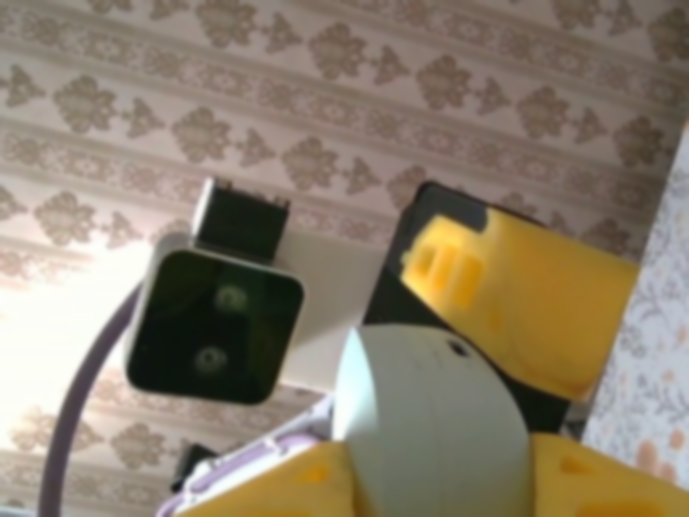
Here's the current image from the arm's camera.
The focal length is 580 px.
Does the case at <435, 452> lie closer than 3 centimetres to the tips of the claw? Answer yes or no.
yes
